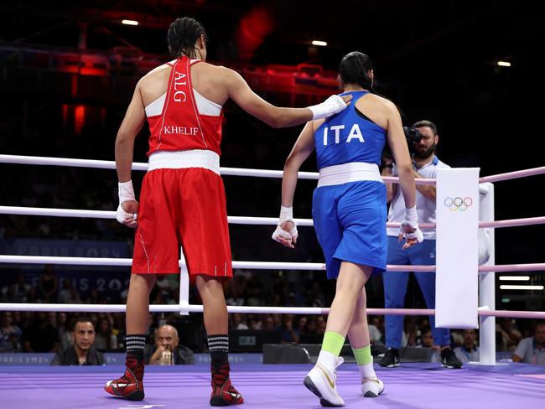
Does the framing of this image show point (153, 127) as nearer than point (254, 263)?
Yes

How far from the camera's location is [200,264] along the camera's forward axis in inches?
87.5

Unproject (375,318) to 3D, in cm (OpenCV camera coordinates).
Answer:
(134, 150, 932)

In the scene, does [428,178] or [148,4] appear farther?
[148,4]

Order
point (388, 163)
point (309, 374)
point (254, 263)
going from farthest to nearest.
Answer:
point (388, 163) → point (254, 263) → point (309, 374)

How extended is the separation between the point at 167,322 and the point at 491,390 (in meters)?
4.45

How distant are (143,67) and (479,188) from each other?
31.4 ft

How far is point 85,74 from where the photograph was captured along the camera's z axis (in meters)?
12.2

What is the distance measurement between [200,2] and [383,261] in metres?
11.5

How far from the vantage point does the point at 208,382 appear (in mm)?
2771

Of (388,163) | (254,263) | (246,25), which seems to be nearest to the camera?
(254,263)

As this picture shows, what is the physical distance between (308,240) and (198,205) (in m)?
11.3

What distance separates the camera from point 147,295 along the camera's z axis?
2.32 m

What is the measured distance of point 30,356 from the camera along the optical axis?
19.4 ft

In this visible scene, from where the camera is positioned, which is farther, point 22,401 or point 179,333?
point 179,333

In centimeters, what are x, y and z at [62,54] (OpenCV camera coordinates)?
(-360, -257, 1223)

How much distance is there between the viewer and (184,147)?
2.28 meters

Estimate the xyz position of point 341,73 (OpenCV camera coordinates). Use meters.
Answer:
(0.25, -0.47, 2.57)

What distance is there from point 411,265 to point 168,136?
1808 millimetres

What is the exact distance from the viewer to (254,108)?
7.56ft

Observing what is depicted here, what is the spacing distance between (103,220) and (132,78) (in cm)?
251

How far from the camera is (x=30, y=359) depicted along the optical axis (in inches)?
232

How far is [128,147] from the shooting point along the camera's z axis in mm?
2352
